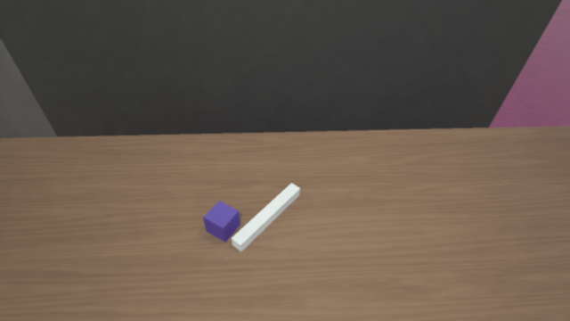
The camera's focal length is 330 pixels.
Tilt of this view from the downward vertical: 46°
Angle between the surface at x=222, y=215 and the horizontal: 0°
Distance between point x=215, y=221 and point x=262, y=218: 3 inches
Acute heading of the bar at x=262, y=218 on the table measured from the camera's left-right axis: 51°
